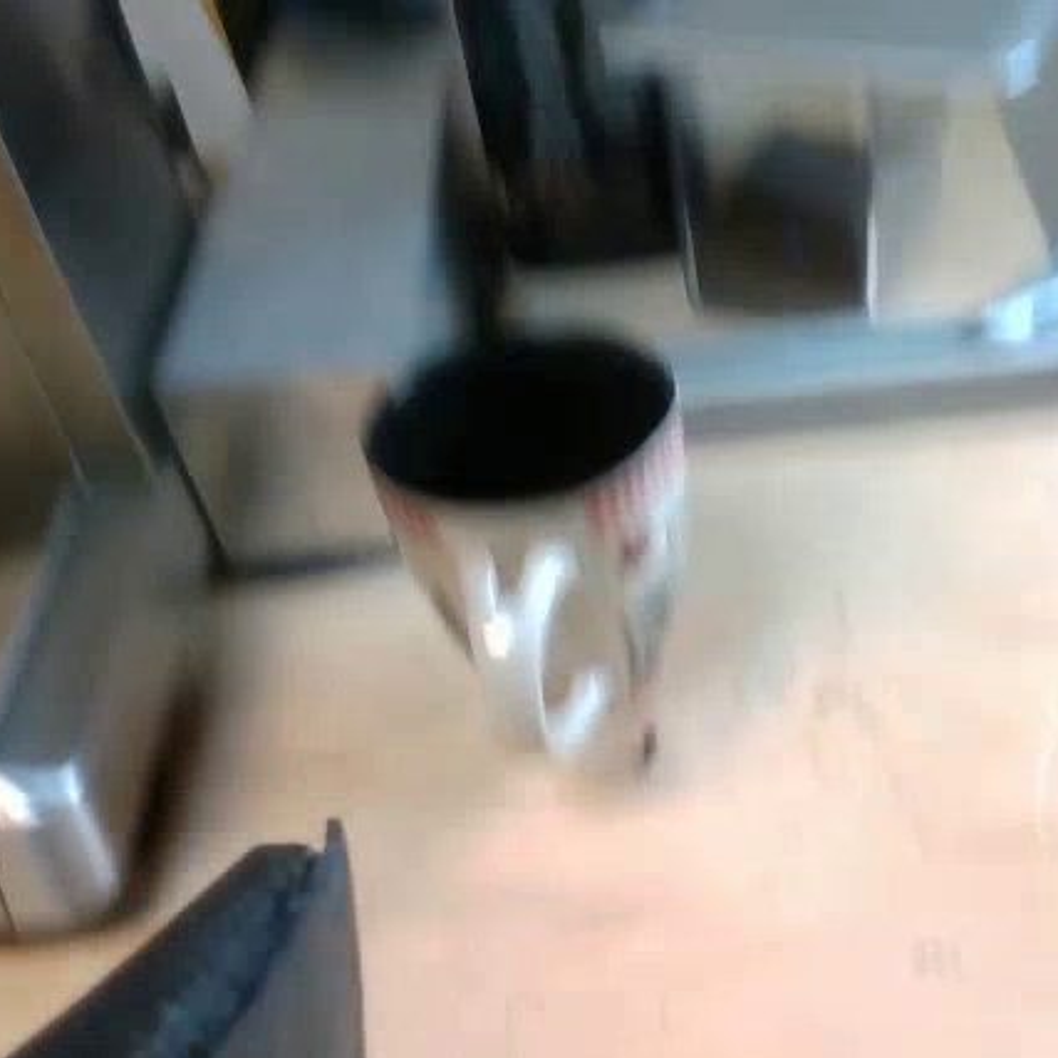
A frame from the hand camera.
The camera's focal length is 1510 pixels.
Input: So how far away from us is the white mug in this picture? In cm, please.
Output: Depth: 35.9 centimeters.
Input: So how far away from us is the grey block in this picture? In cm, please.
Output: Depth: 48.4 centimeters.
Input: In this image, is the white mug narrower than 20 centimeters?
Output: Yep
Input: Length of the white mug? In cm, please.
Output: Approximately 11.3 centimeters.
